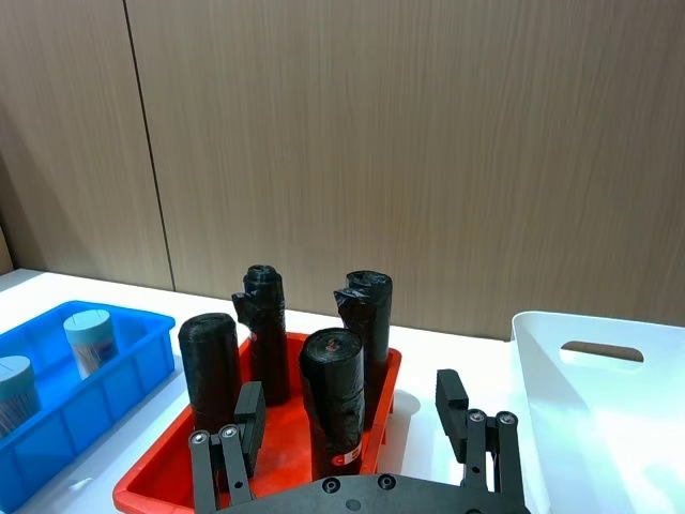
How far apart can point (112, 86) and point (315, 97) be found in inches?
13.20

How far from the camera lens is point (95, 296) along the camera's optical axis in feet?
2.446

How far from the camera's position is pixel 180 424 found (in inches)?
14.10

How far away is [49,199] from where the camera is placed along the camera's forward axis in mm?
771

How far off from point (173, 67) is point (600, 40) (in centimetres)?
55.0

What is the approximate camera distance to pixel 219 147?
634mm

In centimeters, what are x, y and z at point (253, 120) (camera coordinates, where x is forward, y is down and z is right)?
(60.4, -19.7, -12.6)

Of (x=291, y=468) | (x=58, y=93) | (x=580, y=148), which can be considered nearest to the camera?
(x=291, y=468)

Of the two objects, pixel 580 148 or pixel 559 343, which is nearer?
pixel 559 343

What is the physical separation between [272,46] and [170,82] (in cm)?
17.5

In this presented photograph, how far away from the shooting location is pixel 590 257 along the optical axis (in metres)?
0.527

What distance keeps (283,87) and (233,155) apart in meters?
0.128

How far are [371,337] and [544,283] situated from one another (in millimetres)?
283

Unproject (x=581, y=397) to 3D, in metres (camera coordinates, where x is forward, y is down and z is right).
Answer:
(0.456, 0.153, 0.262)

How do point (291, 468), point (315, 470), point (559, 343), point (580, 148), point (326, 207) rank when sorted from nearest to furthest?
point (315, 470) < point (291, 468) < point (559, 343) < point (580, 148) < point (326, 207)

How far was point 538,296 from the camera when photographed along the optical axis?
0.565 m

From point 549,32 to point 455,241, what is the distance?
0.264 metres

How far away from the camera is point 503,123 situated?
0.505 m

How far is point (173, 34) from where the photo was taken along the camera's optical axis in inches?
23.36

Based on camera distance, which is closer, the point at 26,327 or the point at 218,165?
the point at 26,327

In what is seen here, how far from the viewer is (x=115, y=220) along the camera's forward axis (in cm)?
74.3

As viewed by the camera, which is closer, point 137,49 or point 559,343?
point 559,343

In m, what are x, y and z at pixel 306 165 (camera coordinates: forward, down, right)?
(0.602, -0.131, -0.049)
